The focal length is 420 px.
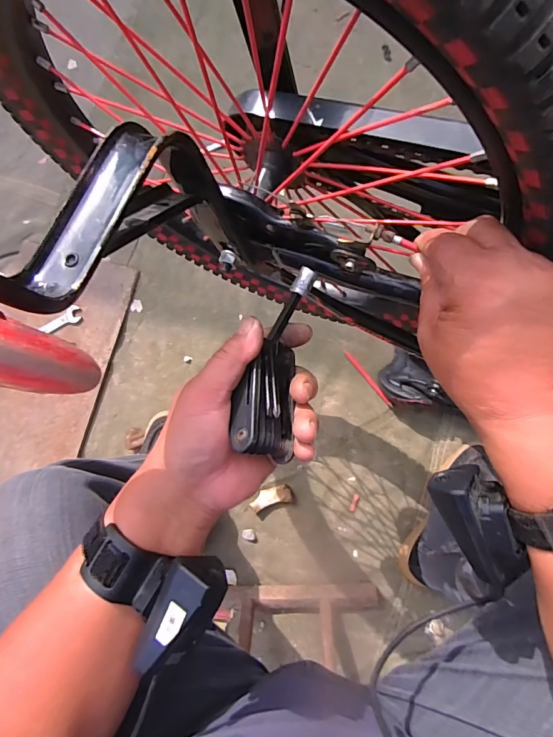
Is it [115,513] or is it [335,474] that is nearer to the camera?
[115,513]

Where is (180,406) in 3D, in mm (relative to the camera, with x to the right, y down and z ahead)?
(-61, 25, 266)

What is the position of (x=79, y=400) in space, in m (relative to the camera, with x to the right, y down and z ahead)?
(-0.386, 0.063, 0.818)

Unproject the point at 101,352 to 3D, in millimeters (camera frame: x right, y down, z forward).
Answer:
(-351, -32, 835)

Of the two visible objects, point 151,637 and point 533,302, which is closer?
point 533,302

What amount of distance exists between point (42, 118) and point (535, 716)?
25.14 inches

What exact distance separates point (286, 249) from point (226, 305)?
0.489 metres

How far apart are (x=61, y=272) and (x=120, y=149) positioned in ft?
0.240

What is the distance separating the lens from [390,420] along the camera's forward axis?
78.6 cm

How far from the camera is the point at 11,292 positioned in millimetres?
163

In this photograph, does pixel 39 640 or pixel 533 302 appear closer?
pixel 533 302

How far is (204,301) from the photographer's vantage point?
833 mm

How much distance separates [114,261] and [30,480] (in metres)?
0.601

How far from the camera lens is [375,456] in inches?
30.93

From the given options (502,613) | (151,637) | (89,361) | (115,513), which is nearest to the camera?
(89,361)

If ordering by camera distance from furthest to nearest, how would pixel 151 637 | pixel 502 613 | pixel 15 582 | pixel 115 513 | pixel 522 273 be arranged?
1. pixel 502 613
2. pixel 15 582
3. pixel 115 513
4. pixel 151 637
5. pixel 522 273

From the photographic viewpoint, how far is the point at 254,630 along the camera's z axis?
2.466ft

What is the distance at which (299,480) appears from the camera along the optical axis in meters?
0.795

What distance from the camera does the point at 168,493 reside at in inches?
10.54

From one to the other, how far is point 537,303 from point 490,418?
0.068m

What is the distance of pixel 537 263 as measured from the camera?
220mm

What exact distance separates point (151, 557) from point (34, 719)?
101mm

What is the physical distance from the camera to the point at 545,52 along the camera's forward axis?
0.504 ft
